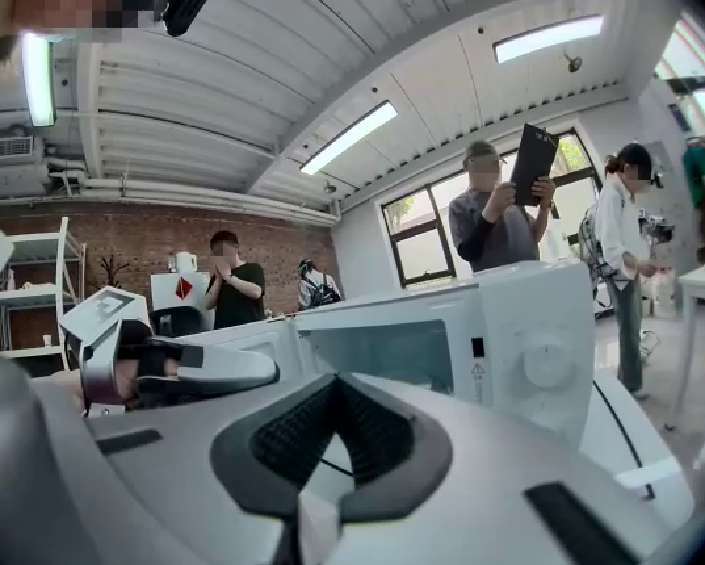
<question>Give me the range from the camera to the point at (353, 220). Tell me briefly.</question>
<answer>Looks like 3.2 meters.</answer>
<question>Work out how far the point at (401, 196) is from the camera's viewpoint. Tell me briefly.</question>
<answer>2.9 meters from the camera.</answer>
<question>Please tell me the depth of the point at (309, 92) as seen from the camera. Tell me briefly.</question>
<answer>It's roughly 1.2 meters from the lens.</answer>
<question>I need to know which is nearer the camera, the point at (403, 200) or the point at (428, 150). Tell me briefly.</question>
<answer>The nearer one is the point at (428, 150).</answer>
<question>What's the as-the-crow-flies distance from the point at (215, 212) to the point at (309, 92)? Tell me briefly.</question>
<answer>Around 1.7 meters.</answer>
<question>How far is the point at (215, 212) from me, looking through this camera? Tell me briefly.</question>
<answer>It's 2.0 meters away.</answer>
